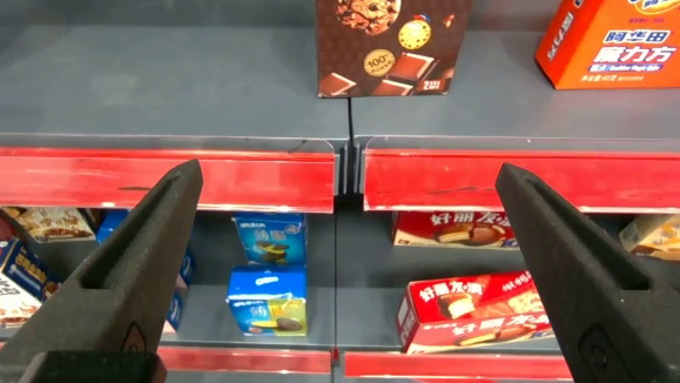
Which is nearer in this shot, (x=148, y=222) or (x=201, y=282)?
(x=148, y=222)

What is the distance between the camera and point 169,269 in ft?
0.311

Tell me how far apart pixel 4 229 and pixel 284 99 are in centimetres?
60.6

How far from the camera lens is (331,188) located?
24.6cm

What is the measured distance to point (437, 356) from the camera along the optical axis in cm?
54.7

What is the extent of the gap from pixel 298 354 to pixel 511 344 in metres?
0.298

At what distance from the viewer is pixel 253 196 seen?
0.820 ft

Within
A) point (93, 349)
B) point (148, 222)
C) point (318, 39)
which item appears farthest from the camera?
point (318, 39)

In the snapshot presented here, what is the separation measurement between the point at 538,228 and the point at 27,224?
75.2 centimetres

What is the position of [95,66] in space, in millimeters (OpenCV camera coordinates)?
(-191, -98, 289)

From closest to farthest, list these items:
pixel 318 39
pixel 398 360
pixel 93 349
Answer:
pixel 93 349
pixel 318 39
pixel 398 360

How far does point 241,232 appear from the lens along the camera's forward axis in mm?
552

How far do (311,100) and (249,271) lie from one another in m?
0.289

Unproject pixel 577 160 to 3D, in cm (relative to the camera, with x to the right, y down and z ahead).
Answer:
(14.3, -1.9, 23.7)

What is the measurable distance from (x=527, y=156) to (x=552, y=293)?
0.517ft

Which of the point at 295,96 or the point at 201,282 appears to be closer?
the point at 295,96

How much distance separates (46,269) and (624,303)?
64.0 cm

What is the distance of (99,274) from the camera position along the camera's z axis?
7.8 cm

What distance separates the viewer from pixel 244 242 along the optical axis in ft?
1.854

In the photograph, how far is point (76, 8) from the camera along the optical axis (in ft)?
1.123

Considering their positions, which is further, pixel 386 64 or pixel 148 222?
pixel 386 64

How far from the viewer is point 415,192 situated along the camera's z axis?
9.61 inches

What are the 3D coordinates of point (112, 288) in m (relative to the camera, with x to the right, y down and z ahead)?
(-0.045, 0.019, 0.074)
